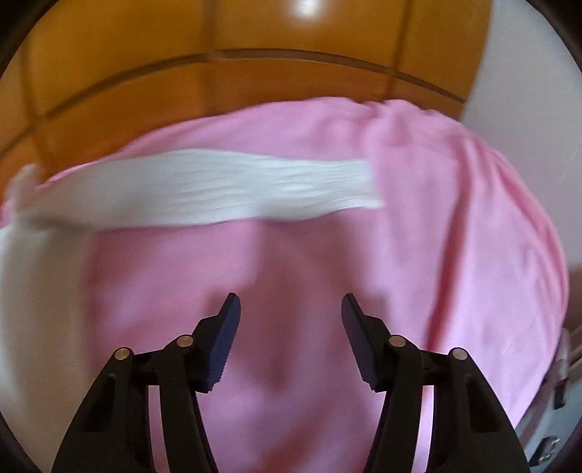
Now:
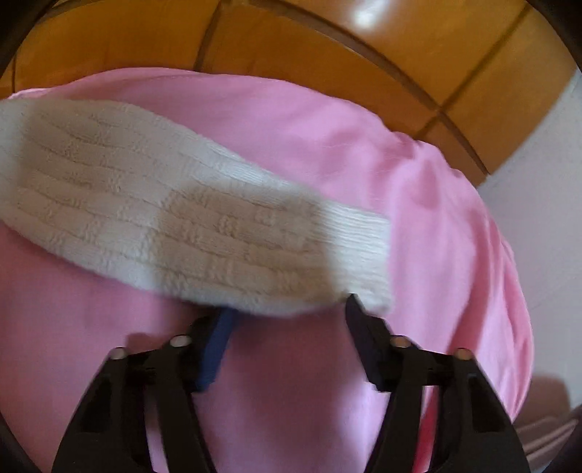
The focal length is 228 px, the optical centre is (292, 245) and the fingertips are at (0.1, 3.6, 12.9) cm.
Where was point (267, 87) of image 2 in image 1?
[260, 111]
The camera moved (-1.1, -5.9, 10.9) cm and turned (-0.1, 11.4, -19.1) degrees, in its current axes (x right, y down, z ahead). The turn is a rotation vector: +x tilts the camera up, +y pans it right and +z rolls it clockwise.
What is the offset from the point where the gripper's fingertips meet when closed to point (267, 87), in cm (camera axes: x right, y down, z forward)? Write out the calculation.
In image 1: (260, 111)
Lens distortion: too large to triangulate
Estimated depth ≈ 19.6 cm
Right of the camera ≈ -2.6 cm
Down from the camera ≈ -16.6 cm
From the fingertips = (right, down, depth) - fingertips = (-2.6, -16.6, 19.6) - (0.1, 3.6, 12.9) = (-2.7, -20.2, 6.7) cm
Between the fingers? no
